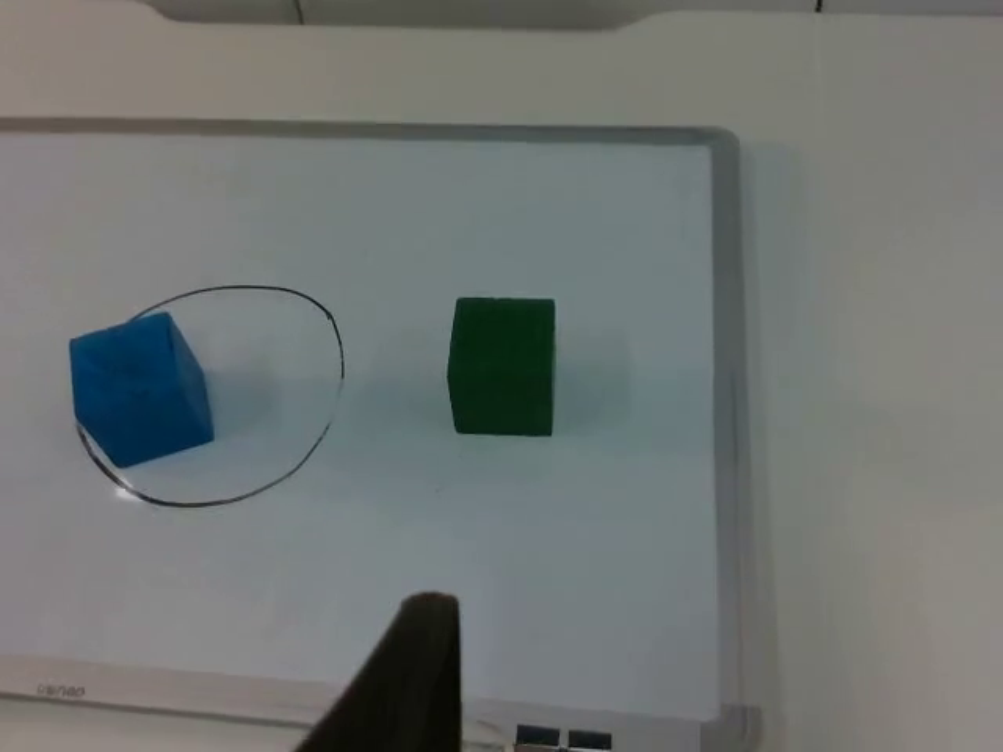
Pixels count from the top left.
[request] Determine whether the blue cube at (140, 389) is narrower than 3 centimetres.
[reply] No.
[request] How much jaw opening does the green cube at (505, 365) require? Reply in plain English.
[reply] Approximately 4.8 centimetres.
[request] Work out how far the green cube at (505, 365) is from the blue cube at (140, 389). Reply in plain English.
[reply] Estimated: 16.8 centimetres.
